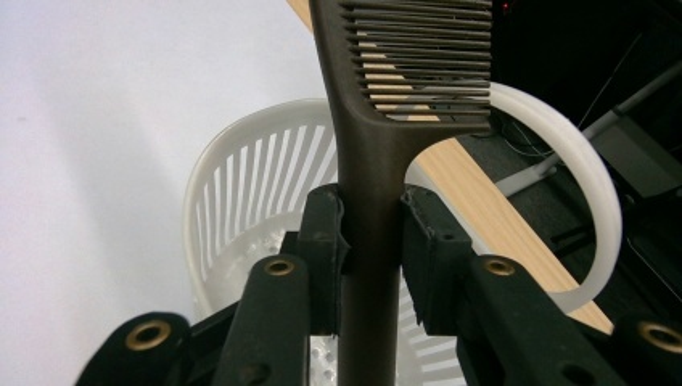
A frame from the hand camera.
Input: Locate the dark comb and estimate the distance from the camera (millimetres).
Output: (377, 160), 80 millimeters
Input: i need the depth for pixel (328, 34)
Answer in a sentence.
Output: Measured from the camera, pixel (328, 34) is 75 millimeters away.
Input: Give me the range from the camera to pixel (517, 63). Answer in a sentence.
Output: Pixel (517, 63) is at a depth of 1470 millimeters.
